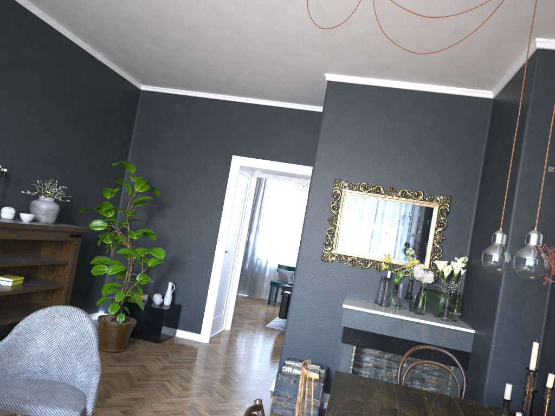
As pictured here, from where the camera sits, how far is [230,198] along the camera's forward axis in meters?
5.80

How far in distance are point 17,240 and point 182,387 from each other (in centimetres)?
199

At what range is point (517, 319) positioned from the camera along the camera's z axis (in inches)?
123

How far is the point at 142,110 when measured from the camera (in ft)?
20.1

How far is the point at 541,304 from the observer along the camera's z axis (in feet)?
10.2

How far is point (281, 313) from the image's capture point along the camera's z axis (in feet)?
24.2

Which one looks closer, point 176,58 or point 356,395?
point 356,395

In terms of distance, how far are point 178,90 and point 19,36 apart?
220 centimetres

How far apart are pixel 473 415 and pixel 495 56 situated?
2.55 m

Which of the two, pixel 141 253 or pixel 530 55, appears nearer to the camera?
pixel 530 55

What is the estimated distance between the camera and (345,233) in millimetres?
4418

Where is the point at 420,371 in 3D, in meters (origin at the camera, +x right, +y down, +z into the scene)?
(1.25, 1.36, 4.20)

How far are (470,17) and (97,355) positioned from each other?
303 cm

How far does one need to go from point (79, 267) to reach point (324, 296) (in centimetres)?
287

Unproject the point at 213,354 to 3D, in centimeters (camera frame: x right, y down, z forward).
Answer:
(-71, 153, 529)

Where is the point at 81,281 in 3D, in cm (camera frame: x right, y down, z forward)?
(-226, 76, 554)

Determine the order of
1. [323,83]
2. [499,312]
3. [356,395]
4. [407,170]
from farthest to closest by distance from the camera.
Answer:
[323,83] → [407,170] → [499,312] → [356,395]

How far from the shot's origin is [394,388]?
2.57 m

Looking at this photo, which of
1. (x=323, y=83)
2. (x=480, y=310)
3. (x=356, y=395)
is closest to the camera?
(x=356, y=395)

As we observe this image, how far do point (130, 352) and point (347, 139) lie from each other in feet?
9.85

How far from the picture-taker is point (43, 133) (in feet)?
14.8

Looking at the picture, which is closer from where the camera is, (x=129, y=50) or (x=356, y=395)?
(x=356, y=395)

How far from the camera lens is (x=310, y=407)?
12.5 feet
